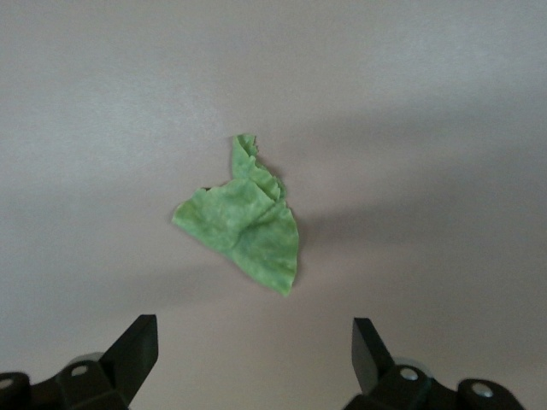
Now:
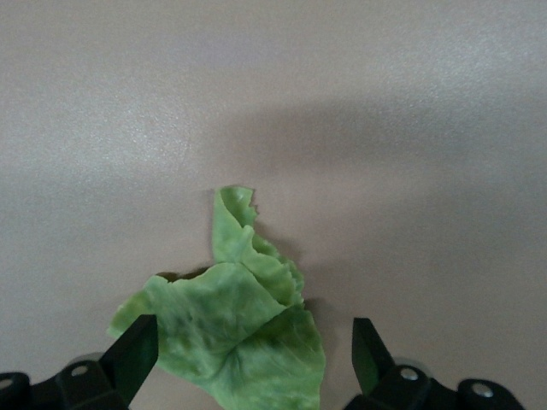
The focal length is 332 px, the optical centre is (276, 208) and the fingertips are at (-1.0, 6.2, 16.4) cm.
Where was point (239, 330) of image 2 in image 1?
[247, 217]
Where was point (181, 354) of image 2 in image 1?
[214, 233]
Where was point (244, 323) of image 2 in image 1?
[250, 212]
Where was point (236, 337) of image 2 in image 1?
[246, 222]
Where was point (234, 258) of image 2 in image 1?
[244, 175]
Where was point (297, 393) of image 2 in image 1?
[282, 258]
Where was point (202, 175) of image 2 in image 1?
[225, 128]
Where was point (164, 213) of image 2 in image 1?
[203, 151]
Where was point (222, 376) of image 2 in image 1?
[238, 246]
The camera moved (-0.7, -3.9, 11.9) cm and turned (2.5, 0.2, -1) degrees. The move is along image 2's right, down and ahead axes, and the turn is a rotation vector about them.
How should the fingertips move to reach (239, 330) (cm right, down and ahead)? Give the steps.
Match in image 1: (247, 217)
Lens distortion: small
With the camera's turn undone = (247, 217) rotated by (-2.5, -0.2, 1) degrees = (245, 231)
Disparity in y = 231 - 330 = -99 px
Pixels from centre = 231 - 208 = 23 px
Depth = (focal length × move down - pixels from centre × move ahead) / disparity = (332 × (-3.9) - 23 × 11.9) / (-99) = (-1294.8 - 273.7) / (-99) = -1568.5 / (-99) = 15.8 cm
Right of the camera = (x - centre x) × depth / focal length = (239 - 276) × 15.8 / 332 = -1.8 cm
Down from the camera = (y - centre y) × depth / focal length = (330 - 208) × 15.8 / 332 = 5.8 cm
Offset = (right, down, depth) - fingertips = (-1.8, 5.8, 15.8) - (-1.0, 6.2, 16.4) = (-0.8, -0.4, -0.6) cm
Between the fingers? yes
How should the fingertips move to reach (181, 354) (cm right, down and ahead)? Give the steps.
Match in image 1: (214, 233)
Lens distortion: small
With the camera's turn undone = (214, 233) rotated by (-2.5, -0.2, 1) degrees = (212, 247)
Disparity in y = 247 - 354 = -107 px
Pixels from centre = 247 - 208 = 39 px
Depth = (focal length × move down - pixels from centre × move ahead) / disparity = (332 × (-3.9) - 39 × 11.9) / (-107) = (-1294.8 - 464.1) / (-107) = -1758.9 / (-107) = 16.4 cm
Right of the camera = (x - centre x) × depth / focal length = (181 - 276) × 16.4 / 332 = -4.7 cm
Down from the camera = (y - centre y) × depth / focal length = (354 - 208) × 16.4 / 332 = 7.2 cm
Offset = (right, down, depth) - fingertips = (-4.7, 7.2, 16.4) - (-1.0, 6.2, 16.4) = (-3.7, 1.0, 0.0) cm
Between the fingers? maybe
